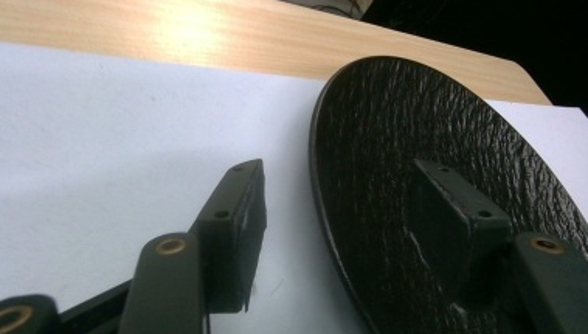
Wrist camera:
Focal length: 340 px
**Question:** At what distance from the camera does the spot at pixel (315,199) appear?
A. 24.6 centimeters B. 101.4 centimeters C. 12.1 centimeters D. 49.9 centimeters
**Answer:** C

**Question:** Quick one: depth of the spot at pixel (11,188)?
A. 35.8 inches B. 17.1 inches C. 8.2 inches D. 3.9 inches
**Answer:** D

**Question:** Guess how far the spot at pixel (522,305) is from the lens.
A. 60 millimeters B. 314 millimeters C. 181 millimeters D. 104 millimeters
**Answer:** A

